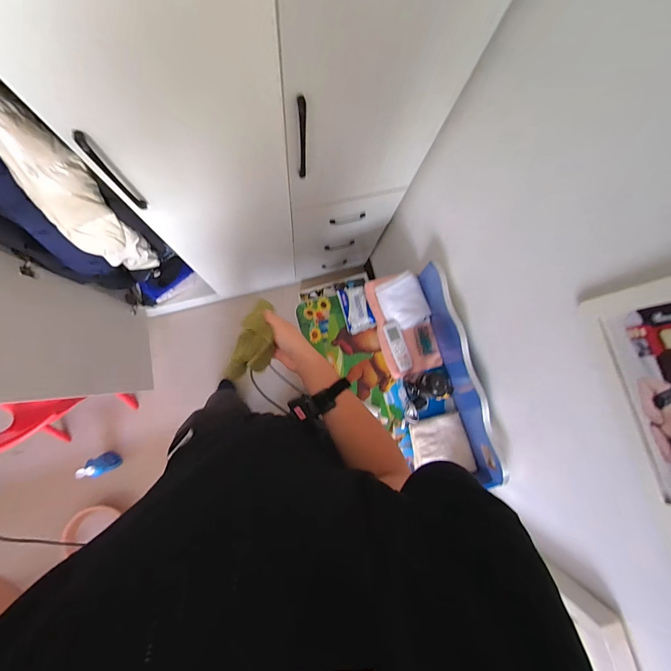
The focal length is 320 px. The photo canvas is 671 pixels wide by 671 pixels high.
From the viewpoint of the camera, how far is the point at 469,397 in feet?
3.006

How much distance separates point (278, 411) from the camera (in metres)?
0.777

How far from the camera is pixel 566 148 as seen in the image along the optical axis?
0.629 meters

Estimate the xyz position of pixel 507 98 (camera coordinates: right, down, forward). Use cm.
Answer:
(37.6, -51.9, 69.9)

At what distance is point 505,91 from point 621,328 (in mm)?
567

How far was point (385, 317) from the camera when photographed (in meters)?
1.049

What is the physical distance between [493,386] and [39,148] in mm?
1103

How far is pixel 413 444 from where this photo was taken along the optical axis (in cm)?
101.1

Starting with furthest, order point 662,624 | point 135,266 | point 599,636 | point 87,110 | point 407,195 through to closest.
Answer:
point 135,266, point 407,195, point 599,636, point 662,624, point 87,110

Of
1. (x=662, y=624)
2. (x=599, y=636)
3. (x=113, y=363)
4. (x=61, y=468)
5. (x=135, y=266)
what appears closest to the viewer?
(x=662, y=624)

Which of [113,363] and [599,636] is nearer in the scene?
[599,636]

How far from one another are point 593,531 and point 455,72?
94.1cm

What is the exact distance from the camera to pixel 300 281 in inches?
58.95

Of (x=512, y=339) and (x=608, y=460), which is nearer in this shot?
(x=608, y=460)

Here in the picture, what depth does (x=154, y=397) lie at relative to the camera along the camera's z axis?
4.845ft

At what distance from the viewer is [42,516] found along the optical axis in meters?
1.237

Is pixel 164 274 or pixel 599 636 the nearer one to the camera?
pixel 599 636

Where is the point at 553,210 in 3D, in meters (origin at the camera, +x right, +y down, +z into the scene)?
(0.437, -0.249, 0.640)

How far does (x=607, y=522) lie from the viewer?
61.5 cm

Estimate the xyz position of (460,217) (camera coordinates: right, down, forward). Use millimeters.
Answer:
(330, -313, 847)

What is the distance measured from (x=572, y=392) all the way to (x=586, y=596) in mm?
477

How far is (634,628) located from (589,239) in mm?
739

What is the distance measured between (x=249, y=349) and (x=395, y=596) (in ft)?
1.468
